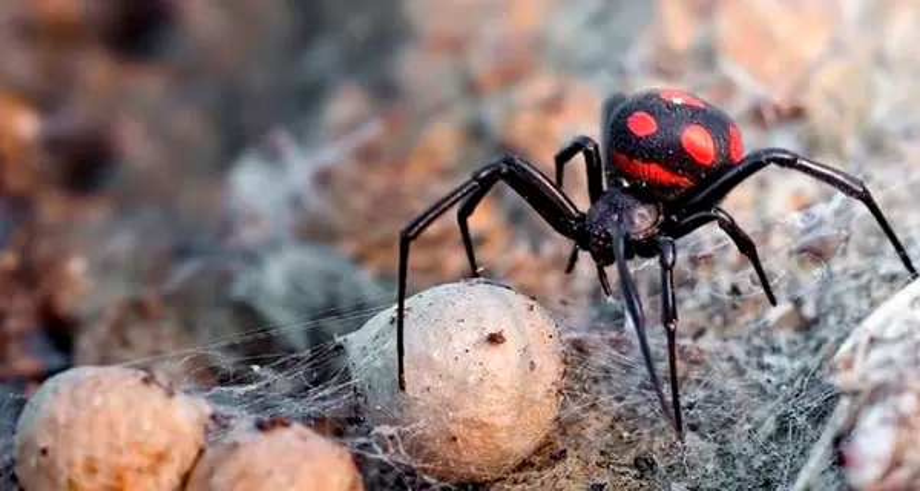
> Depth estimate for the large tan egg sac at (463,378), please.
5 in
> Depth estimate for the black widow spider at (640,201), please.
6 in
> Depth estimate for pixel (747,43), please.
7 in
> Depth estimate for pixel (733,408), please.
5 in
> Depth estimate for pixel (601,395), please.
5 in
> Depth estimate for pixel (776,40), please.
7 in
